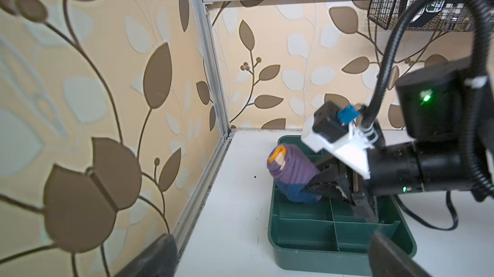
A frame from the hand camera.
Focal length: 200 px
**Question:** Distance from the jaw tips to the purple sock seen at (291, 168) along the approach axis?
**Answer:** About 16.0 cm.

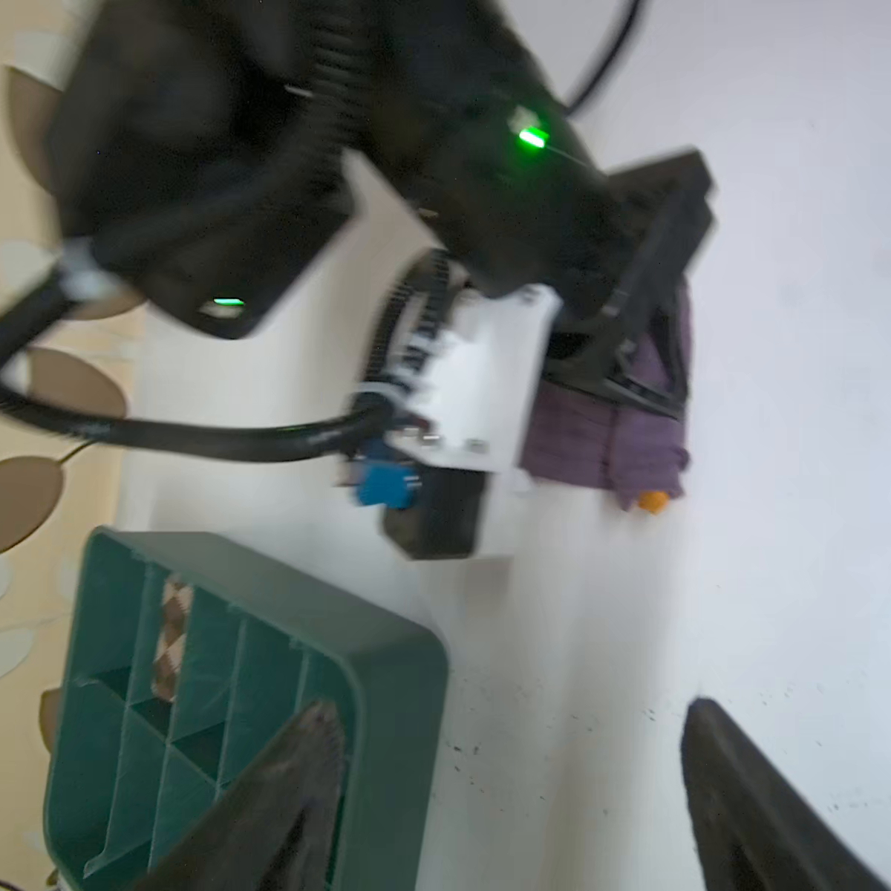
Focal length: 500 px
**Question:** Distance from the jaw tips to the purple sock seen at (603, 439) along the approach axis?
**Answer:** About 17.5 cm.

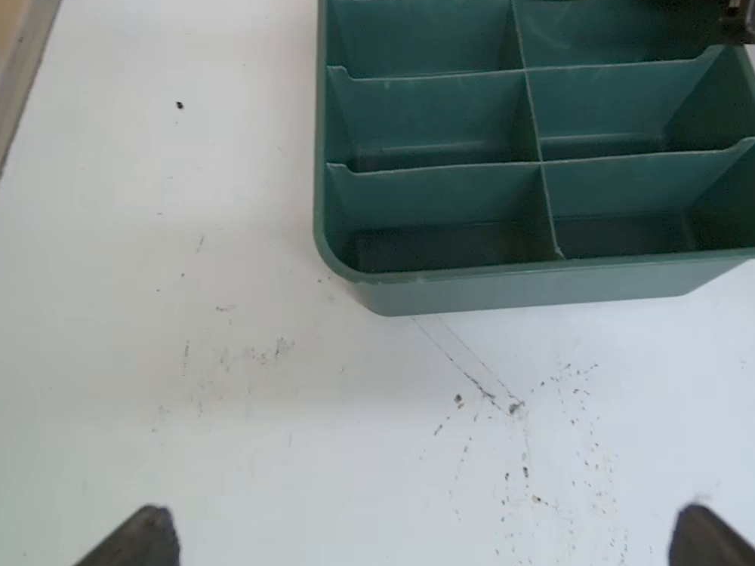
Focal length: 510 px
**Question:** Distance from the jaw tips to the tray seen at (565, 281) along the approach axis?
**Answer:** About 15.8 cm.

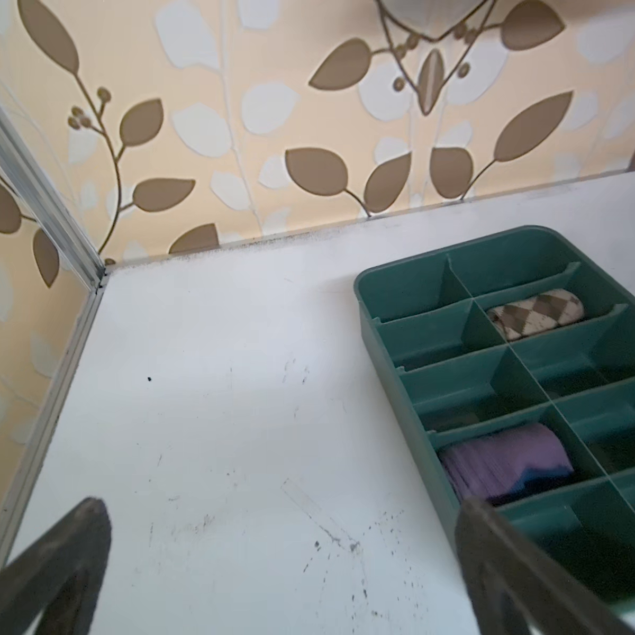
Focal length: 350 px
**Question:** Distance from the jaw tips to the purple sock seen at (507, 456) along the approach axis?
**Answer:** About 14.1 cm.

